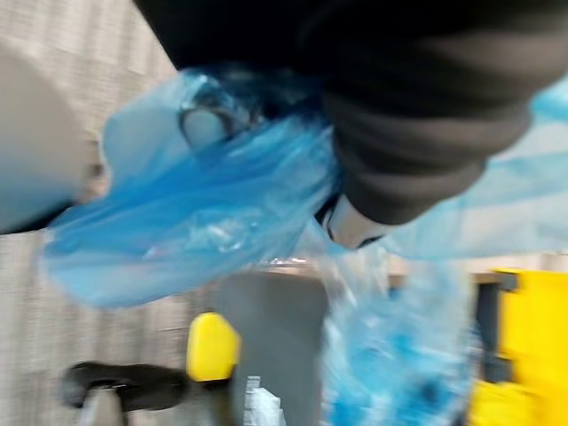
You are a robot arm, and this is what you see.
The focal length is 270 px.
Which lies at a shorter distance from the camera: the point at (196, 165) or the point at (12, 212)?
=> point at (196, 165)
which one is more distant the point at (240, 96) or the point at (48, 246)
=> point at (48, 246)
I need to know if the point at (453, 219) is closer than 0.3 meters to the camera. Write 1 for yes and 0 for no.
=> 1
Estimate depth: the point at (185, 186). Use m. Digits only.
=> 0.087
